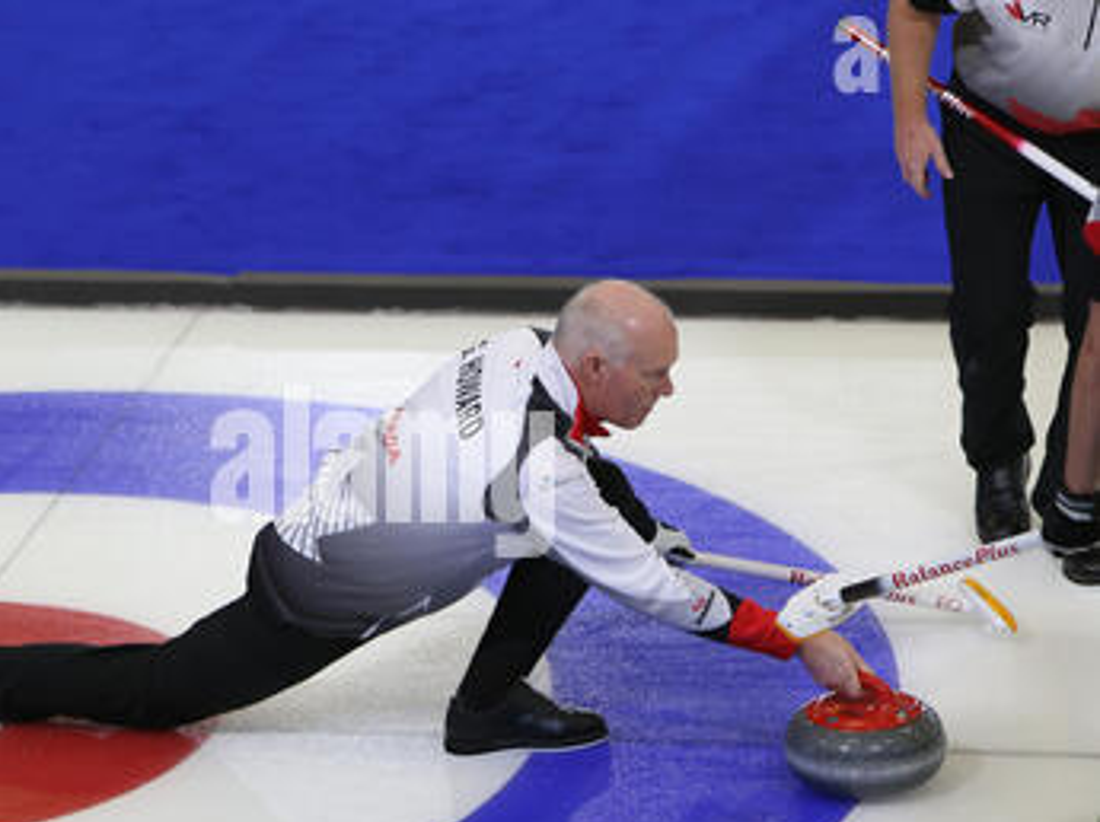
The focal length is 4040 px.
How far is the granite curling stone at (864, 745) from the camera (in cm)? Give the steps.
Opposite edges: (784, 737), (946, 737)
Real size ≈ 31.7 cm
Apparent size = 946 - 784 = 162 px
Distance from the camera = focal length * real size / apparent size = 4040 * 31.7 / 162 = 790.5 cm
